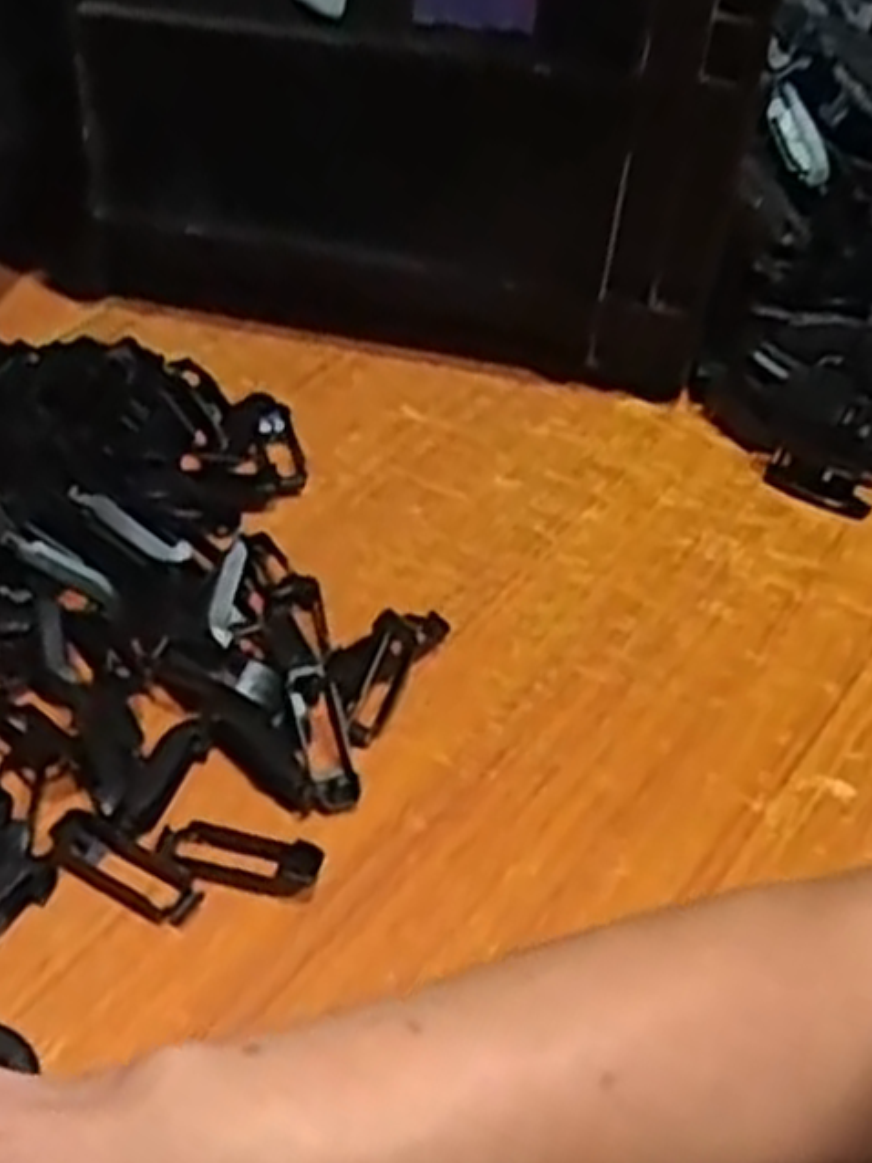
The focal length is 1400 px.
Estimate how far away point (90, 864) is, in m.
0.468
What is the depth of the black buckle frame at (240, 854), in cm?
47.7
